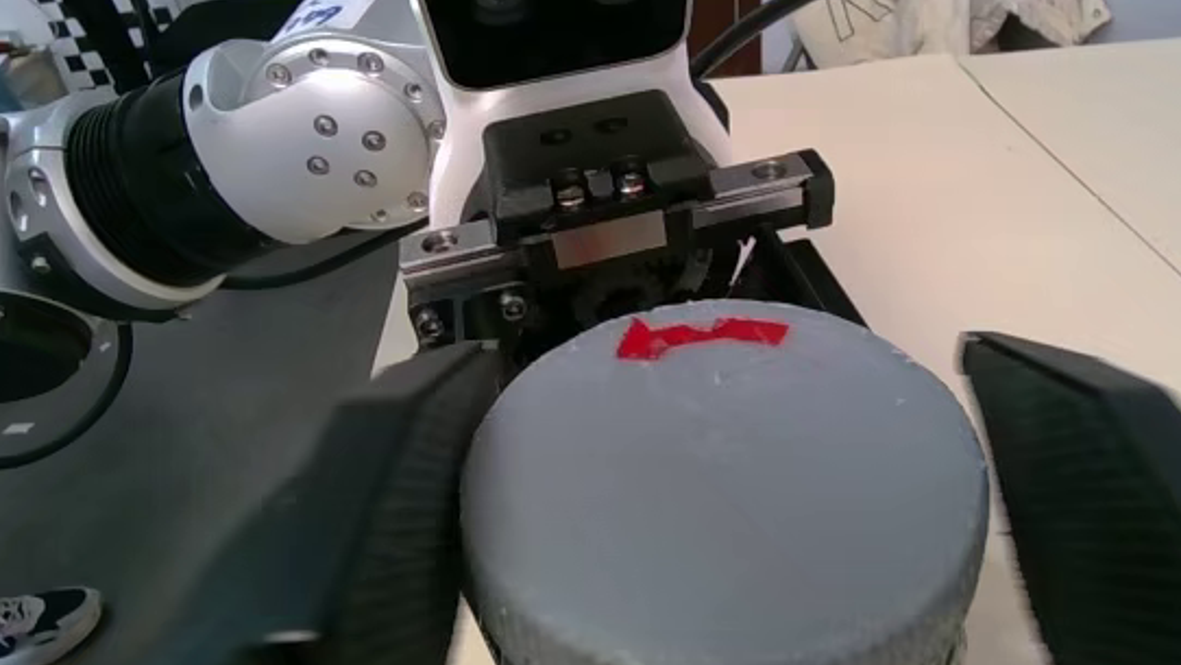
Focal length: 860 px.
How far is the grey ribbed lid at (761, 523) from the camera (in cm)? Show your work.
Physical span: about 4.6 cm
Endpoints: (465, 523), (985, 523)
Apparent span = 985 - 465 = 520 px
Depth = focal length * physical span / apparent span = 860 * 4.6 / 520 = 7.6 cm
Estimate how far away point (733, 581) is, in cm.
6.9
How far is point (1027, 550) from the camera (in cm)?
9.1
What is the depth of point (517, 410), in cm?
8.5
